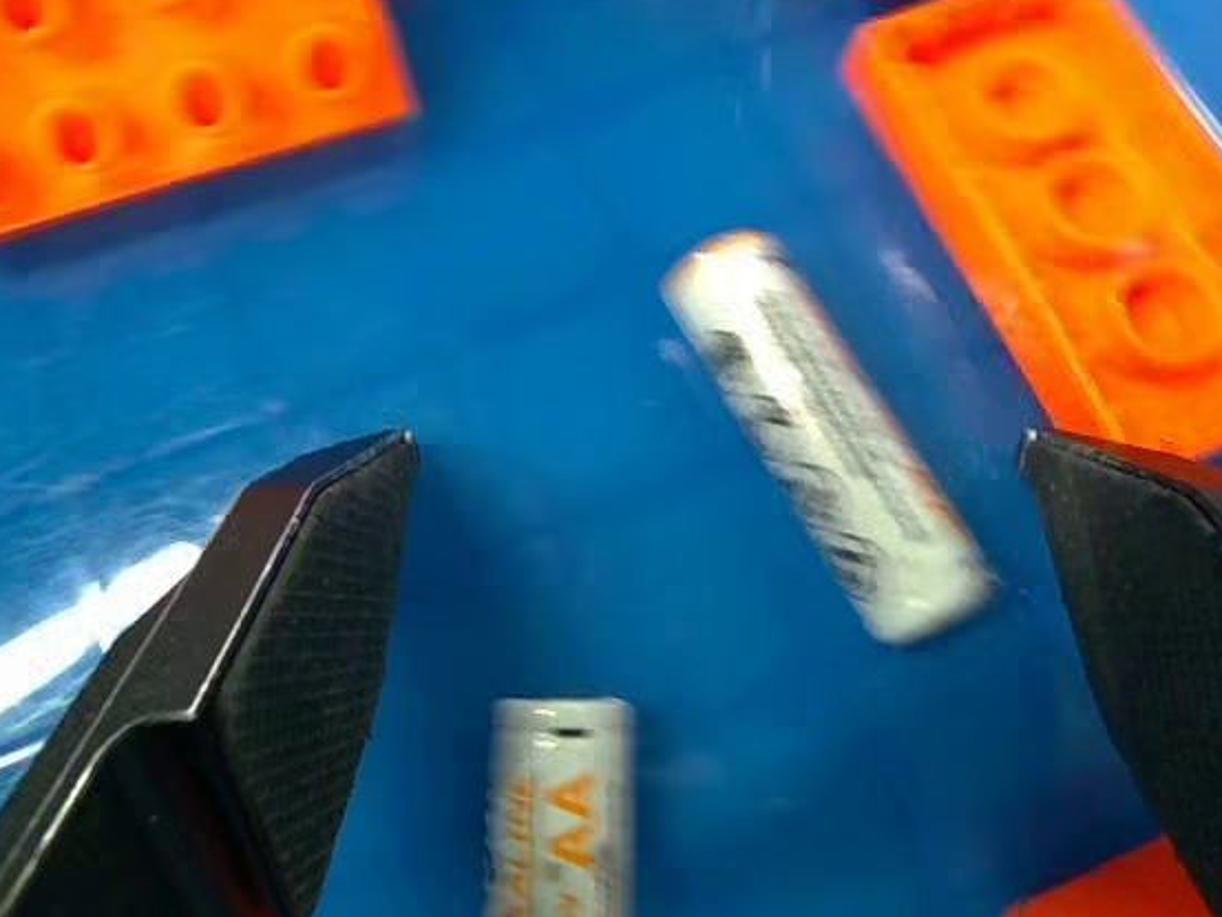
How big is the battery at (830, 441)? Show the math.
Actual size: about 5.1 cm
Endpoints: (707, 242), (946, 627)
Size in the image = sqrt((946 - 707)^2 + (627 - 242)^2) = 453 px
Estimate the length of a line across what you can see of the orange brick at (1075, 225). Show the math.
Actual size: about 3.3 cm
Endpoints: (974, 287), (1213, 141)
Size in the image = sqrt((1213 - 974)^2 + (287 - 141)^2) = 280 px
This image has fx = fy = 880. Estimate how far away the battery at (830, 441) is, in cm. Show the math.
Distance from the camera = focal length * actual size / size in the image = 880 * 5.1 / 453 = 9.9 cm
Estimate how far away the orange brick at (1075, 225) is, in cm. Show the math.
Distance from the camera = focal length * actual size / size in the image = 880 * 3.3 / 280 = 10.4 cm
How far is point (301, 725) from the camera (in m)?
0.067
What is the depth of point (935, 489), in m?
0.105
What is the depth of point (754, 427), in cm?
10.5
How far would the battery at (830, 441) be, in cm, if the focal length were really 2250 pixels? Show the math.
Distance from the camera = focal length * actual size / size in the image = 2250 * 5.1 / 453 = 25.3 cm
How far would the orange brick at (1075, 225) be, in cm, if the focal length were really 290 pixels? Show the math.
Distance from the camera = focal length * actual size / size in the image = 290 * 3.3 / 280 = 3.4 cm
